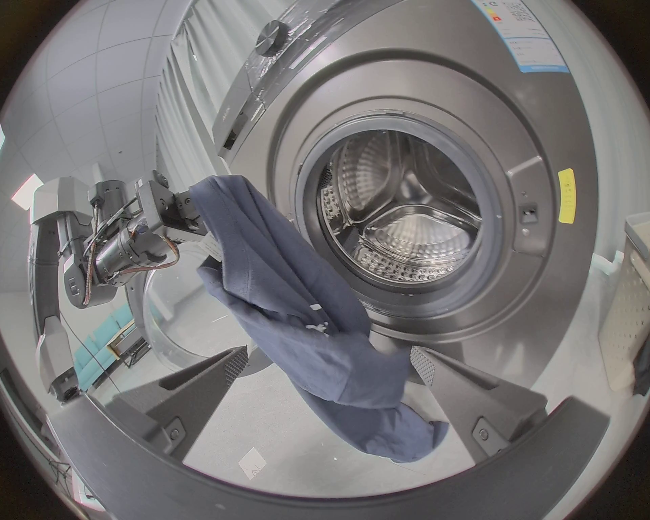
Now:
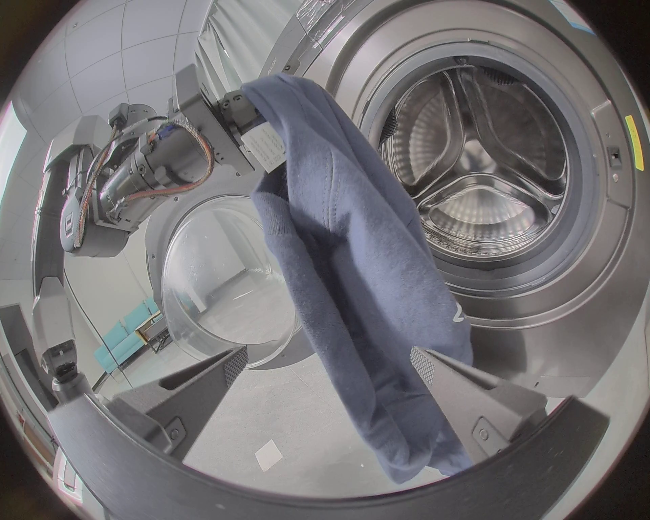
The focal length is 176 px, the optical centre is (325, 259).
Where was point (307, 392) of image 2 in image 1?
[276, 396]
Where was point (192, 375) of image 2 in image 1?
on the gripper
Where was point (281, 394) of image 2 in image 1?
[253, 399]
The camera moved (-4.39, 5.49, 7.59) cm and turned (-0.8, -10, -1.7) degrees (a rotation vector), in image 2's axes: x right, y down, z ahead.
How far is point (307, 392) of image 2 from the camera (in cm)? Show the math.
In image 1: (276, 396)
Lens distortion: too large to triangulate
Estimated depth: about 51.4 cm
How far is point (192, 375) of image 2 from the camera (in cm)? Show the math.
In image 1: it moves with the camera, so can't triangulate
Estimated depth: about 5.5 cm
